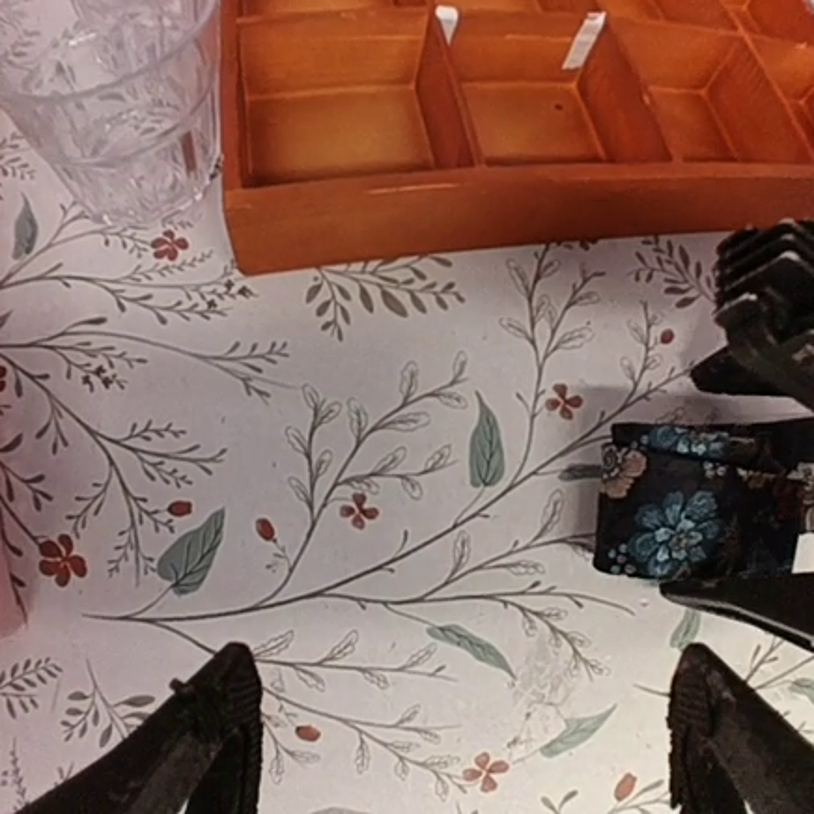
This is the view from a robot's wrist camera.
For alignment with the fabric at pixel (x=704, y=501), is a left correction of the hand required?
Nope
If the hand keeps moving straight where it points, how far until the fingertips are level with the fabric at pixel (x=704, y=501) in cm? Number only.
9.0
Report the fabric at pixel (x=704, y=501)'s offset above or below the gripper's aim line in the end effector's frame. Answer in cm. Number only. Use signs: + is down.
3.7
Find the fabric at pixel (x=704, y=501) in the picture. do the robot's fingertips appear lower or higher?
Lower
